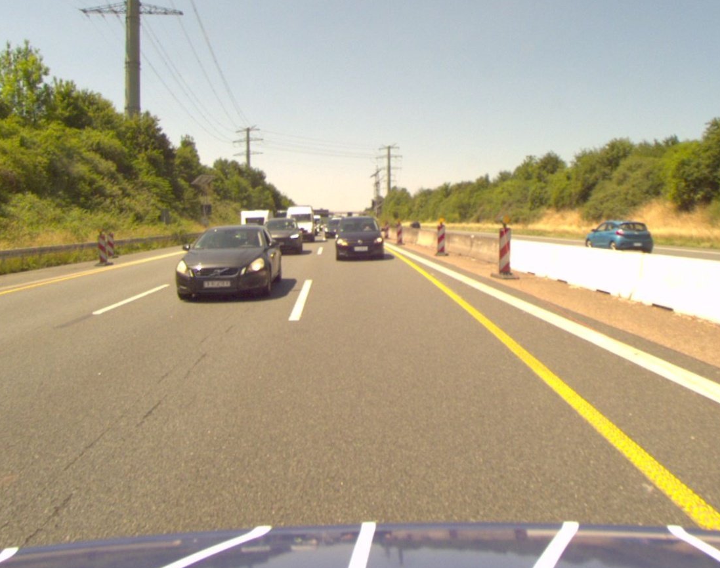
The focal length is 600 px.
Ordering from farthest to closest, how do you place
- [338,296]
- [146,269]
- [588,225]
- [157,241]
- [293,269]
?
[588,225], [157,241], [146,269], [293,269], [338,296]

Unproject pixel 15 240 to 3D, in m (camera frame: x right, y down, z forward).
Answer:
(-15.20, -2.01, 26.58)

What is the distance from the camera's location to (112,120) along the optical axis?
5658cm

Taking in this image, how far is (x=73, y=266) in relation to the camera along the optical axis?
24.3 m

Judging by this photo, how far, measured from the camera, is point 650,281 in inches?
382

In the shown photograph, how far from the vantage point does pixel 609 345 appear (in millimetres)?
7331

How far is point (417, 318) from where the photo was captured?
31.6 ft

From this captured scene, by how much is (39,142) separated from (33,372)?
123ft

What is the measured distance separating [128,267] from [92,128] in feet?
119

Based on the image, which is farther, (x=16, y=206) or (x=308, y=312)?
(x=16, y=206)

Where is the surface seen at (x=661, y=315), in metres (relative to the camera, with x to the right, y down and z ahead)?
(4.70, 0.46, 9.31)

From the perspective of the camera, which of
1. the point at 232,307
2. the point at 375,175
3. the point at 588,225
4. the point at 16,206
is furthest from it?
the point at 375,175

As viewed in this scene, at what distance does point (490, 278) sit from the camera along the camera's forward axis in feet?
49.1

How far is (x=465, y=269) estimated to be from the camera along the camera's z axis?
17.8m

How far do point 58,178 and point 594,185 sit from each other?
180 feet

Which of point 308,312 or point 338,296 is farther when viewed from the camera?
point 338,296

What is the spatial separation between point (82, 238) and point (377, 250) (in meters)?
17.4

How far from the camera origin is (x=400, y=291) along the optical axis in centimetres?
1316

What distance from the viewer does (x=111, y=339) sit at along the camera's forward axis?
29.0ft

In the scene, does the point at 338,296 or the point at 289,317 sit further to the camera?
the point at 338,296

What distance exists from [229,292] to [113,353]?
3686 millimetres

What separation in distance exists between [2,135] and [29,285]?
23744mm

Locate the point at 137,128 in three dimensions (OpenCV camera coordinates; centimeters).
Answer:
(-2467, -1749, 6538)
